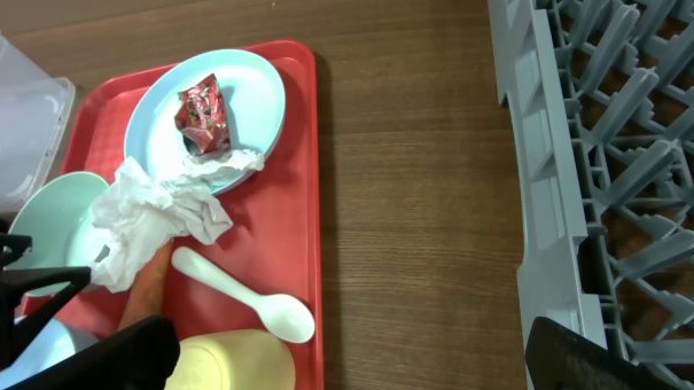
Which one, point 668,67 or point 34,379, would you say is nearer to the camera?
point 34,379

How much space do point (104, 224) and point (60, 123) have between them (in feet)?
0.811

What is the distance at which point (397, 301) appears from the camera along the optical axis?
0.962 feet

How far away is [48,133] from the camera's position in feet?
1.499

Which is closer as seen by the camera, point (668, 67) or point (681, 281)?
point (681, 281)

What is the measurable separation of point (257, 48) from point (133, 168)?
193 mm

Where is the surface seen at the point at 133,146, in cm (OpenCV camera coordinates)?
(-23.0, -5.3, 40.0)

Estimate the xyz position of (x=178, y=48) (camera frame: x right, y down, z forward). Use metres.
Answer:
(-0.215, -0.187, 0.473)

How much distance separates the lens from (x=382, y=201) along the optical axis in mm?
329

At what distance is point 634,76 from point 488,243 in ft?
0.481

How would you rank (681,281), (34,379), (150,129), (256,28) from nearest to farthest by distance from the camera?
(34,379) < (681,281) < (150,129) < (256,28)

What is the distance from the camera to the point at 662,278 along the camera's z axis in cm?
25.7

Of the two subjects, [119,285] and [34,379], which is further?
[119,285]

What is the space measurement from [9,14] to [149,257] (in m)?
0.578

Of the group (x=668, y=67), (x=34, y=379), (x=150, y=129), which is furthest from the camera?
(x=150, y=129)

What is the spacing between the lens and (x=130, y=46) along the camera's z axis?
498mm

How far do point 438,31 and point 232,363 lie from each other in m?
0.361

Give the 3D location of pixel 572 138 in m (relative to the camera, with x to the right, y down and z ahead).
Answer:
(0.181, -0.045, 0.294)

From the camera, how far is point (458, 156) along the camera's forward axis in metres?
0.330

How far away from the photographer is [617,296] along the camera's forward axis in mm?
257

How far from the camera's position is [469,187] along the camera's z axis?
316 mm

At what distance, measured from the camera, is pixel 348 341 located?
0.289 metres

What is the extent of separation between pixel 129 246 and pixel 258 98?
19.1 cm
